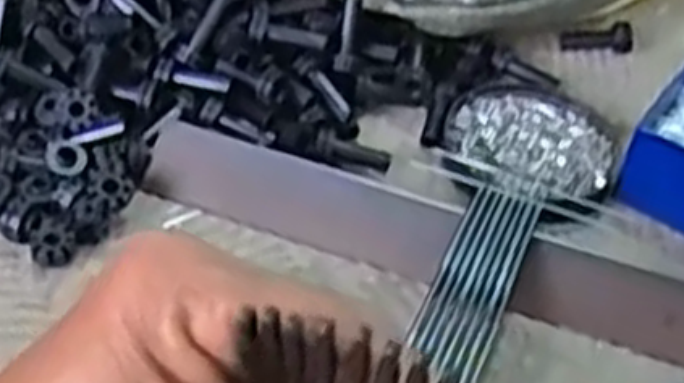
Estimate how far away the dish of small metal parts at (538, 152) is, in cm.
56.7
